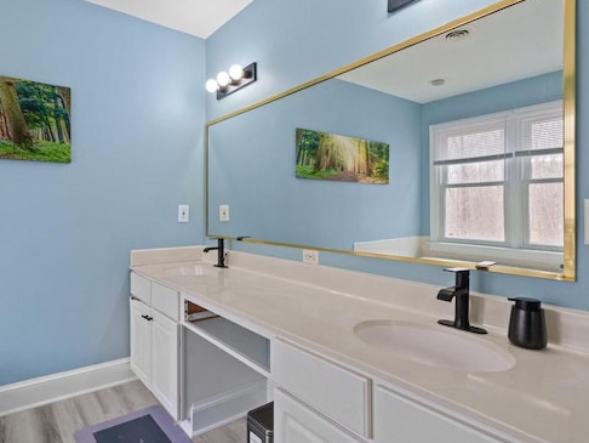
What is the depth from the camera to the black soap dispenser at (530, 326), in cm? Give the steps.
Edge pixels: (527, 297), (527, 349)
Physical span parallel to the image plane ≈ 14.1 cm
Apparent span = 349 − 297 = 52 px
Focal length ≈ 360 px
Depth = focal length × physical span ÷ apparent span = 360 × 14.1 ÷ 52 = 97.6 cm
